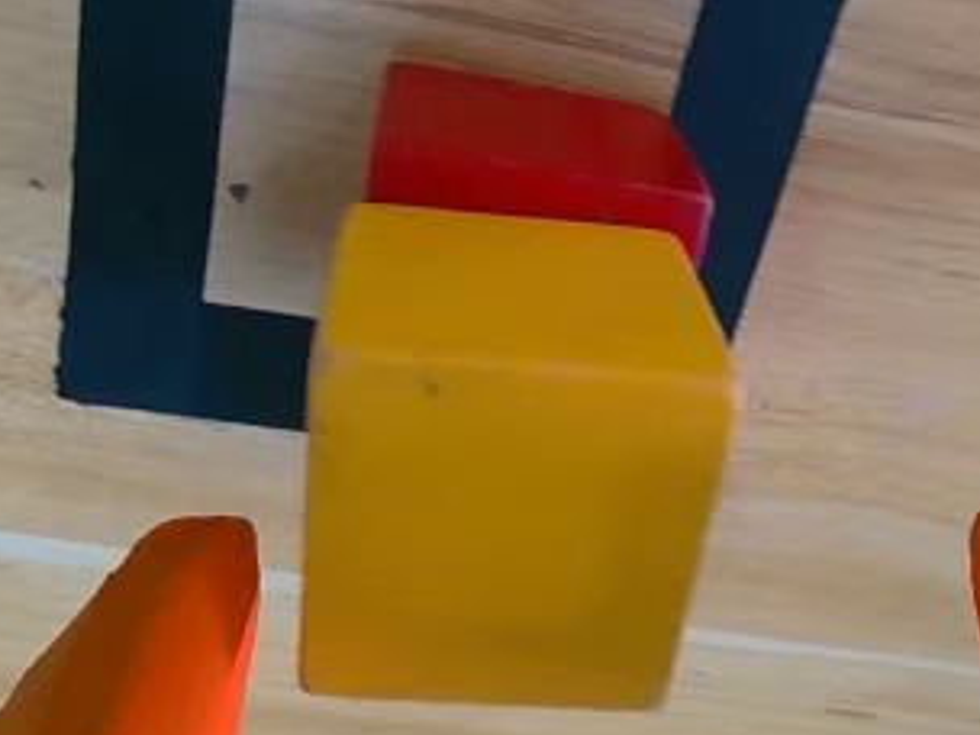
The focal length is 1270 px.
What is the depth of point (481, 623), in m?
0.12
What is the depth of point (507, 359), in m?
0.11
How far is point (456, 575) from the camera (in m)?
0.12
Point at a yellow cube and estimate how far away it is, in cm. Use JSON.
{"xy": [520, 378], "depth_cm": 11.2}
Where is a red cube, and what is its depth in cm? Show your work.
Position in the image: (462, 140)
Edges: (379, 129), (706, 188)
Apparent size = sqrt((706 - 379)^2 + (188 - 129)^2) = 332 px
Real size: about 3.9 cm
Distance from the camera = focal length * real size / apparent size = 1270 * 3.9 / 332 = 14.9 cm
